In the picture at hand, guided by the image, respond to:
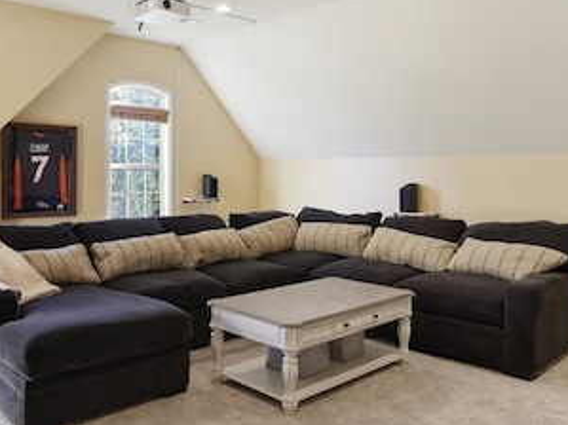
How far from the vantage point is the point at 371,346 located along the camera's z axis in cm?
412

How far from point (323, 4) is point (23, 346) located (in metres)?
4.29

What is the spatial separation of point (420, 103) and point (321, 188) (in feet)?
6.78

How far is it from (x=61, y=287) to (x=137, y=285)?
0.53 m

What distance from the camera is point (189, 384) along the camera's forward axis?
3.41m

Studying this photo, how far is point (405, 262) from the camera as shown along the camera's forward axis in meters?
4.93

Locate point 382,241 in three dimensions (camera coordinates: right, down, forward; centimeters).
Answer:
(86, 25, 515)

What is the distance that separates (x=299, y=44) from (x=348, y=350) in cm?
369

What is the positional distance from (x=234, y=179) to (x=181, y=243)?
11.4 ft

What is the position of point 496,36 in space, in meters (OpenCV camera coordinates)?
(1.81, -1.53, 5.00)

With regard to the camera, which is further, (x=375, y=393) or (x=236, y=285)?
(x=236, y=285)

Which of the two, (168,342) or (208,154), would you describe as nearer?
(168,342)

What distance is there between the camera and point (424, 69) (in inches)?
223

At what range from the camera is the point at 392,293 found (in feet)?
12.6

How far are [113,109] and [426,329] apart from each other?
4.44 m

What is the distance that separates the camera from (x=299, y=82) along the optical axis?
6719mm

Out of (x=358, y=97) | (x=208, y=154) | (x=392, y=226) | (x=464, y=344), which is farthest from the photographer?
(x=208, y=154)

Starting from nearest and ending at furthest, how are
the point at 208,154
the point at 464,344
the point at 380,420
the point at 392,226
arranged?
1. the point at 380,420
2. the point at 464,344
3. the point at 392,226
4. the point at 208,154

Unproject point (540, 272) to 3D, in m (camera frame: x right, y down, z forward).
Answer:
(1.78, 0.41, 4.19)

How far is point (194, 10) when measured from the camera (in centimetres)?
566

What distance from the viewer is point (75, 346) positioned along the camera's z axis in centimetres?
277

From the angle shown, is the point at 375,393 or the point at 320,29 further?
the point at 320,29

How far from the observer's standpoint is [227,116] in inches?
314
